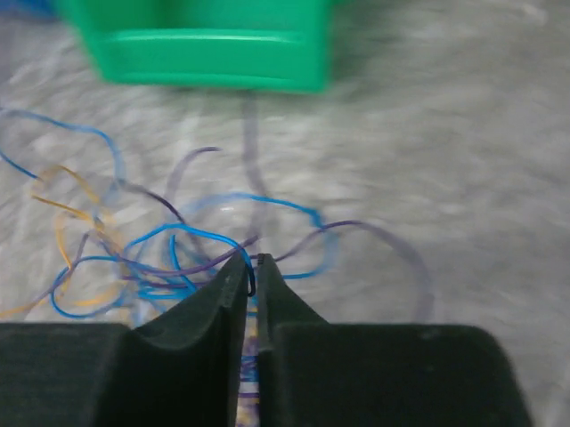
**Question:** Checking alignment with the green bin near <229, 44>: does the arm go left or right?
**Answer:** Left.

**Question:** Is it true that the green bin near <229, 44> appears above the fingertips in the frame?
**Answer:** Yes.

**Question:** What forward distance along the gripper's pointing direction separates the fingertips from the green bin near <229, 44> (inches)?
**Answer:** 3.3 inches.

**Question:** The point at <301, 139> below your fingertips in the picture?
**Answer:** No.

